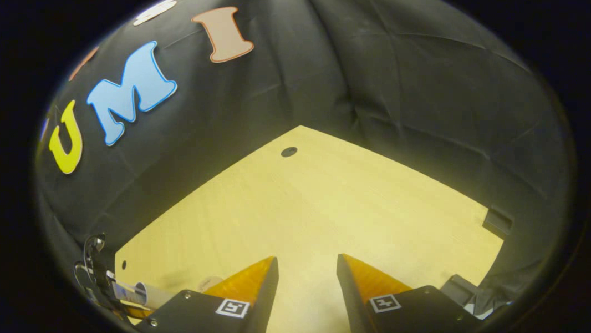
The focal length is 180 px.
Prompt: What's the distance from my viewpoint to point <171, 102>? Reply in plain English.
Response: From where the picture was taken, point <171, 102> is about 45.8 centimeters away.

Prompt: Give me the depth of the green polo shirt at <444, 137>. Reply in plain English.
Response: I don't see any green polo shirt in this image.

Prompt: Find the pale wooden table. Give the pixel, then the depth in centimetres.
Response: <335, 211>, 35.5 centimeters

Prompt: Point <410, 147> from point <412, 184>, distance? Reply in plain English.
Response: A string stretched from point <410, 147> to point <412, 184> would measure 33.2 centimeters.

